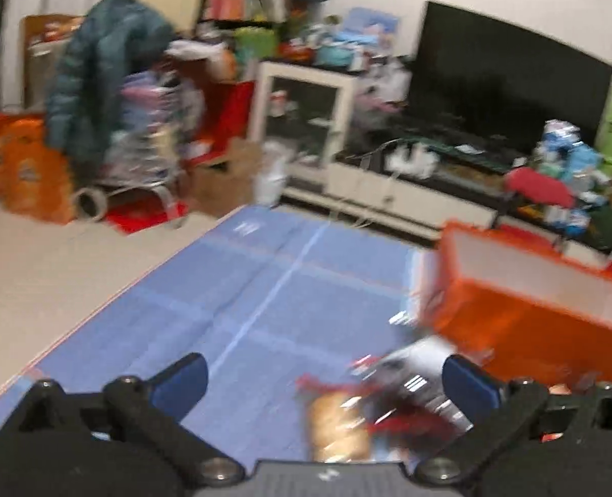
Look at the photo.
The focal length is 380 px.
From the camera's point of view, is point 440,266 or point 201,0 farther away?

point 201,0

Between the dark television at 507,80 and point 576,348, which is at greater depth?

the dark television at 507,80

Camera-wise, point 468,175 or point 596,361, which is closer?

point 596,361

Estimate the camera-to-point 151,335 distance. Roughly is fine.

33 centimeters

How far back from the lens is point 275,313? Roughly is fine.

39 centimeters

